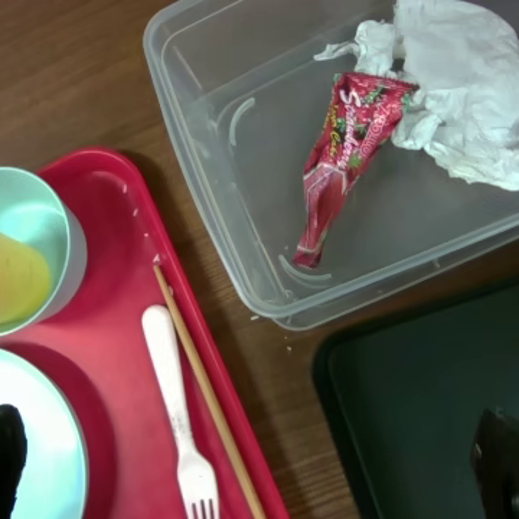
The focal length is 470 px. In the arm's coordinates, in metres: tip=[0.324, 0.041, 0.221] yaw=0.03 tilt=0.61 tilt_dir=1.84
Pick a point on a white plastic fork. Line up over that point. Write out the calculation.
White plastic fork: at (196, 470)
Spot straight below the gripper: (303, 363)
Offset right in the picture: about -0.072 m
Offset up in the picture: about -0.071 m
Picture right, in the arm's axes = (cos(yaw), sin(yaw)) = (cos(0.03), sin(0.03)) = (1.000, 0.030)
Picture up, in the arm's axes = (-sin(yaw), cos(yaw)) = (-0.030, 1.000)
Move = offset right * picture right + offset up * picture up = -0.072 * (1.000, 0.030) + (-0.071) * (-0.030, 1.000) = (-0.070, -0.073) m
Target = tip + move = (0.324, 0.041) + (-0.070, -0.073) = (0.254, -0.032) m
Distance to move = sqrt((-0.070)^2 + (-0.073)^2) = 0.101 m
Lined up before moving (within 0.02 m)? 0.101 >= 0.02, so no
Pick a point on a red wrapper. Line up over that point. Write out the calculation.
Red wrapper: at (369, 95)
Spot straight below the gripper: (303, 363)
Offset right in the picture: about 0.047 m
Offset up in the picture: about 0.176 m
Picture right, in the arm's axes = (cos(yaw), sin(yaw)) = (cos(0.03), sin(0.03)) = (1.000, 0.030)
Picture up, in the arm's axes = (-sin(yaw), cos(yaw)) = (-0.030, 1.000)
Move = offset right * picture right + offset up * picture up = 0.047 * (1.000, 0.030) + 0.176 * (-0.030, 1.000) = (0.042, 0.177) m
Target = tip + move = (0.324, 0.041) + (0.042, 0.177) = (0.366, 0.218) m
Distance to move = sqrt(0.042^2 + 0.177^2) = 0.182 m
Lined up before moving (within 0.02 m)? 0.182 >= 0.02, so no
